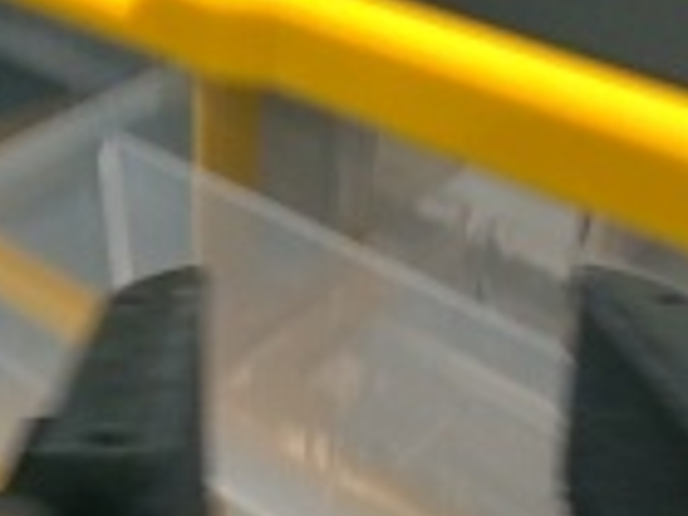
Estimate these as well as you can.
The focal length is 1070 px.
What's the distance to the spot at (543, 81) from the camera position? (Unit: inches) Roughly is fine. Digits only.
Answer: 6
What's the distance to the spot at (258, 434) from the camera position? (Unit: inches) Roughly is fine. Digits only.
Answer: 8
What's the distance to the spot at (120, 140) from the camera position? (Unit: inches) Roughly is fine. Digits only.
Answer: 7
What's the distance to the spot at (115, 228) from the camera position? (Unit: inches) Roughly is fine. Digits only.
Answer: 8
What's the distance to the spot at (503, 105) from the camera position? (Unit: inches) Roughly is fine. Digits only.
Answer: 6
